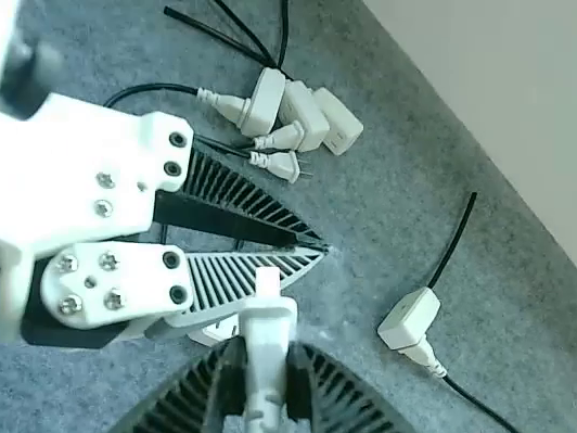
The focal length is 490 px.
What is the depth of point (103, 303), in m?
0.128
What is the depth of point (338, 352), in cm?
34.1
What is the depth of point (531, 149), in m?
0.472
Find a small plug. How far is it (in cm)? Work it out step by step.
Position in the image: (283, 163)
Edge pixels: (262, 153), (301, 171)
Size in pixels = √((301 - 262)² + (171 - 153)²) = 43 px
True size ≈ 3.1 cm
Distance = focal length × true size / size in pixels = 490 × 3.1 / 43 = 35.3 cm
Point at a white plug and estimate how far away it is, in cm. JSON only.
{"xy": [254, 114], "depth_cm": 34.3}
